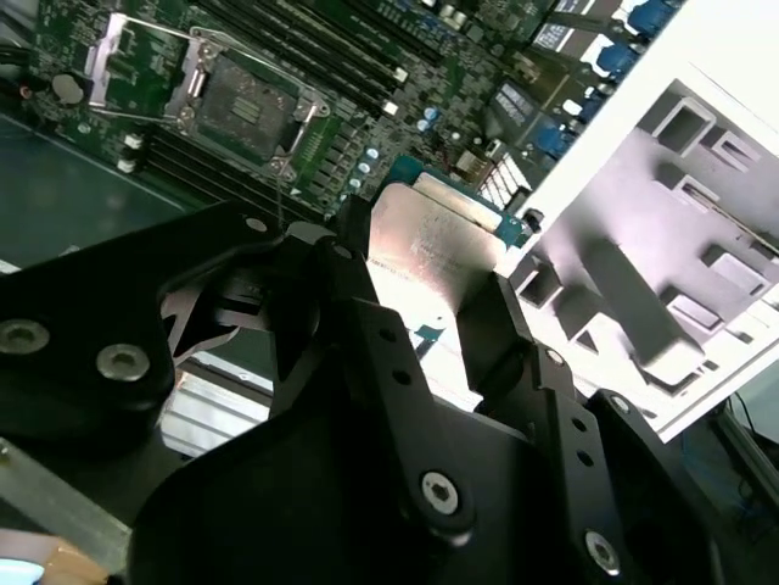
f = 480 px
Does the grey fixture block at column 666, row 352 measure less than 0.6 inches from side to side?
no
